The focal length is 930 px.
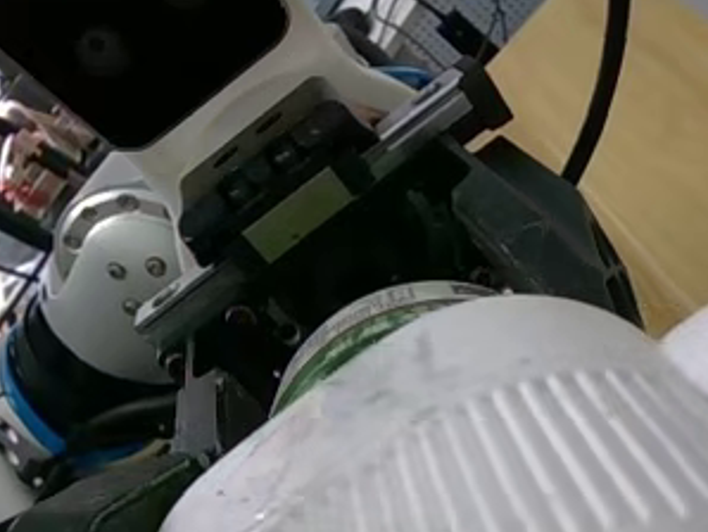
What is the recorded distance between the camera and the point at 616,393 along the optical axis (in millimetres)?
63

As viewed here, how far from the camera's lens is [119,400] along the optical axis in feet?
1.044

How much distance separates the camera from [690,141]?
42.1 cm

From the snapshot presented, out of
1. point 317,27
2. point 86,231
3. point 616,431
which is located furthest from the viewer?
point 86,231

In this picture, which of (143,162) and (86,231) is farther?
(86,231)

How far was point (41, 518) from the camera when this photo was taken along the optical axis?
74 mm

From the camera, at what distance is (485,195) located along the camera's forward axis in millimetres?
148

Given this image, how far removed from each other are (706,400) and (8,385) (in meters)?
0.291

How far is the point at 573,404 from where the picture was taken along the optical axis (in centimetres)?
6.2

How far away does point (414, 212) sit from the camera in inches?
6.38

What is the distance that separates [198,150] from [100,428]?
17.6 centimetres

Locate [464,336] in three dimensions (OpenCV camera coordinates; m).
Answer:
(0.009, 0.005, 0.071)

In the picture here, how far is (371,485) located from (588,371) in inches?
0.68

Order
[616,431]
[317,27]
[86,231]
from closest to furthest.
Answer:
[616,431]
[317,27]
[86,231]

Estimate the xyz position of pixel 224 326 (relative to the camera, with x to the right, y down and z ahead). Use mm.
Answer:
(-22, 11, 162)

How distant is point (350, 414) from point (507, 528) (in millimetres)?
16

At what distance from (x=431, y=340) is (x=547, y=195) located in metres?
0.083

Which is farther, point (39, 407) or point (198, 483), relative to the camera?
point (39, 407)

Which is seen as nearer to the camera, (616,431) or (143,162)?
(616,431)

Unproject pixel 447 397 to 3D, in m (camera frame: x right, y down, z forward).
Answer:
(0.007, 0.009, 0.065)

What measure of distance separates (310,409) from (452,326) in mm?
13

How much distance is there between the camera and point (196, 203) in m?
0.169

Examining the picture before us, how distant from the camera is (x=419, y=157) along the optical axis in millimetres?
159
